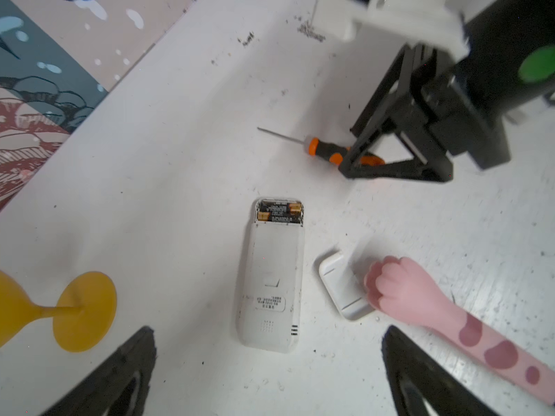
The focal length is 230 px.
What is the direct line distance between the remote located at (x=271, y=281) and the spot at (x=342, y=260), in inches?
Roughly 2.8 in.

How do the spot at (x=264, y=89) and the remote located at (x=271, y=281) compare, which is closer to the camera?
That's the remote located at (x=271, y=281).

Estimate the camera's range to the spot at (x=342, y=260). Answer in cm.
About 23.3 cm.

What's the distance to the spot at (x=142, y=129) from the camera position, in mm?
315 mm.

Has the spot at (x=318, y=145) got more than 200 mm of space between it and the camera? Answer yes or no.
yes

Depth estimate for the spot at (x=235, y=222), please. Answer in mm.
It's 258 mm away.

